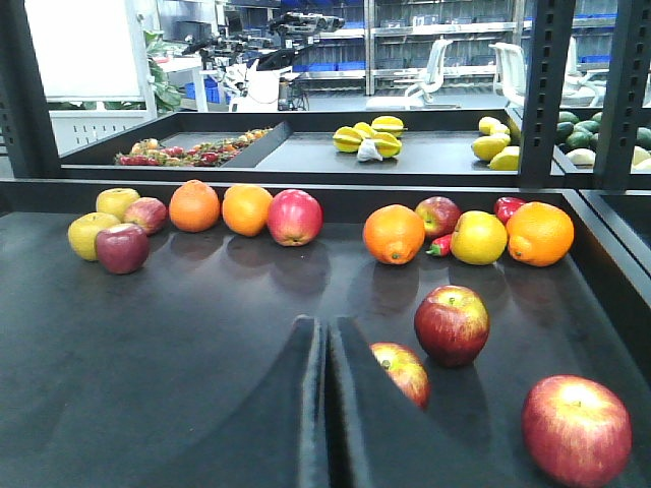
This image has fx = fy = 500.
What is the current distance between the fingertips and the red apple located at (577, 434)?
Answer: 33.8 centimeters.
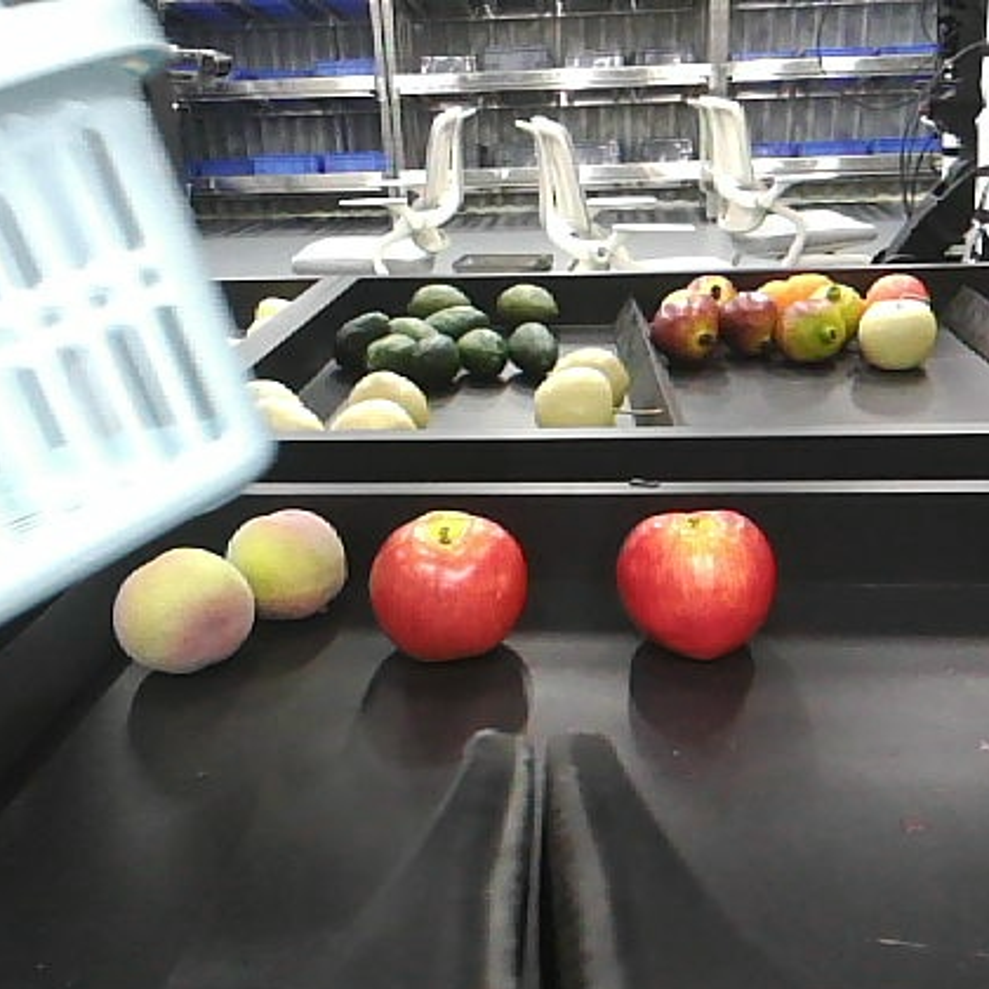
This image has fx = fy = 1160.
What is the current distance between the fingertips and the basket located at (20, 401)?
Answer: 34.3 centimeters.
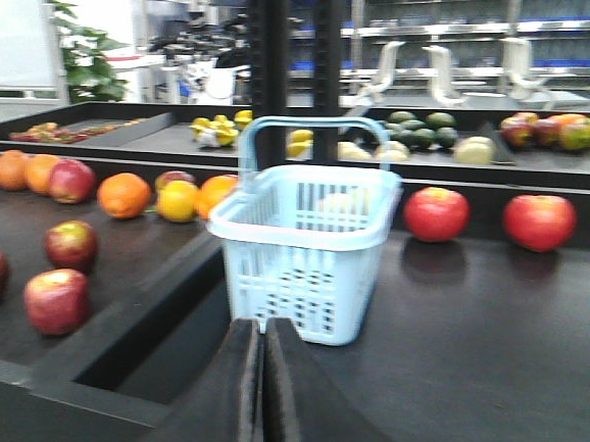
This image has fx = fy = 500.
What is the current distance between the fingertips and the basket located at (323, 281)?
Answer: 43.2 centimeters.
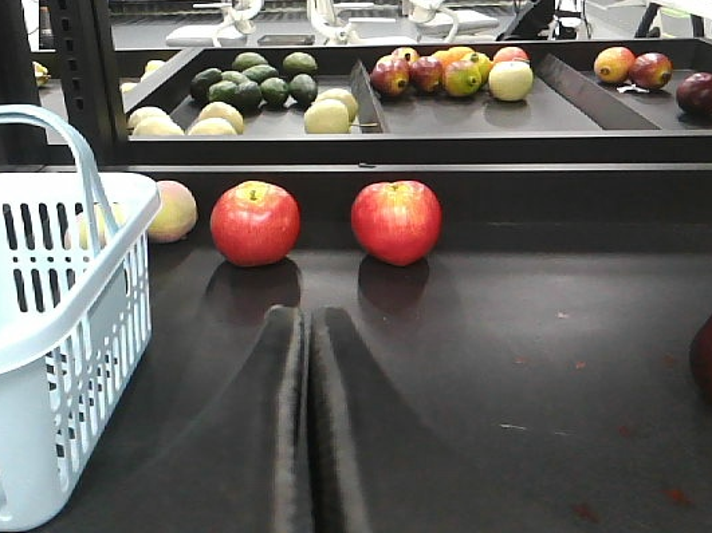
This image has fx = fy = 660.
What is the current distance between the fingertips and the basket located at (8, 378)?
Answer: 29.8 centimeters.
